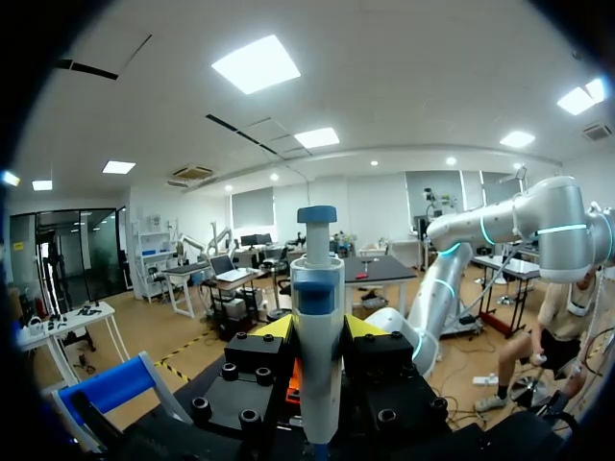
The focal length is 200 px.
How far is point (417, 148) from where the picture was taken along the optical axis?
3118mm

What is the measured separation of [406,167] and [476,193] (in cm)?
217.4

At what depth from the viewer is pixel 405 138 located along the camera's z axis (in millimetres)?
2896

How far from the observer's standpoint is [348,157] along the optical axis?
11.846ft

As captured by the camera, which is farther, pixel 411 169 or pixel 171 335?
pixel 411 169

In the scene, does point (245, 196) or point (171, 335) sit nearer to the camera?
point (171, 335)

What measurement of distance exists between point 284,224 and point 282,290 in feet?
11.009

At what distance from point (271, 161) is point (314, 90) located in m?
2.337

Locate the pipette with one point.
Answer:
[317,282]

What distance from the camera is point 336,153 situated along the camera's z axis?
353.0 cm

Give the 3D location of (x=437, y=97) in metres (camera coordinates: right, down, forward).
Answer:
(1.361, -1.630, 1.589)

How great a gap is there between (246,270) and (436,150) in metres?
3.736

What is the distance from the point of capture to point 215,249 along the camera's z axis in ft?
9.788

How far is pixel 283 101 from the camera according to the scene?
1822mm

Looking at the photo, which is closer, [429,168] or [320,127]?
[320,127]

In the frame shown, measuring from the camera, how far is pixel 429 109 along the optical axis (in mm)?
1881

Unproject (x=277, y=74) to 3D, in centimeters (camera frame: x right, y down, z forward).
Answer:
(-34.5, -141.1, 127.8)

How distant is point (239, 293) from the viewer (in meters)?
2.908
